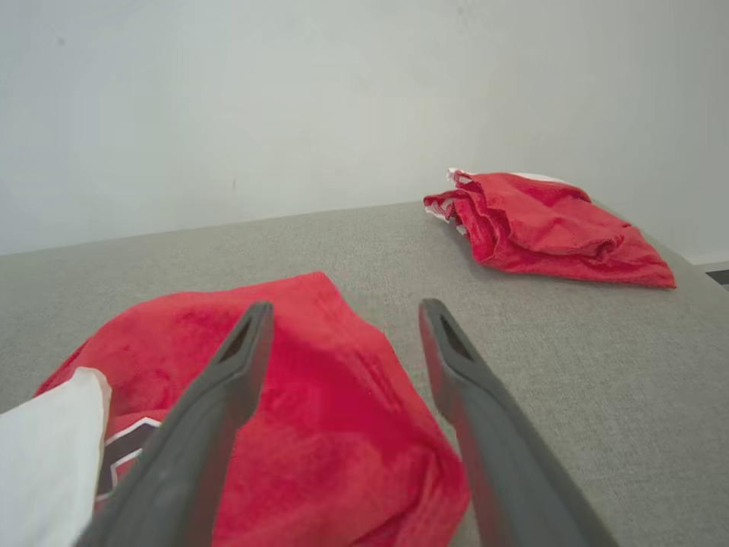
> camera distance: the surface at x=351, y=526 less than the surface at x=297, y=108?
Yes
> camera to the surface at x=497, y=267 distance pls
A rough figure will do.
0.29 m, roughly.
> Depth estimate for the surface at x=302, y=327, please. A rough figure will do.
That's 0.22 m.
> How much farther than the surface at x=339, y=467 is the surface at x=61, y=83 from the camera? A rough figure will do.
Close to 0.35 m.
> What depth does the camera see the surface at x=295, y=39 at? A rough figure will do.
The camera is 0.51 m from the surface at x=295, y=39.
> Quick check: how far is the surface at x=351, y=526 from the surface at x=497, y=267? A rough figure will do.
About 0.21 m.
